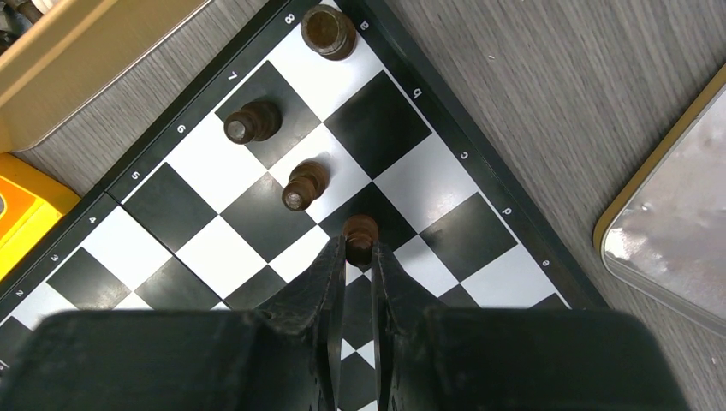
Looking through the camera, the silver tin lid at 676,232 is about 17.4 cm away.
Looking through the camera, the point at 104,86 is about 16.4 cm away.
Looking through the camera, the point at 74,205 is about 17.8 cm away.
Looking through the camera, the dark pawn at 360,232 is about 15.4 cm away.
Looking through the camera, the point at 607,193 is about 17.1 cm away.
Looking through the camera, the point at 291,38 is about 14.0 cm away.
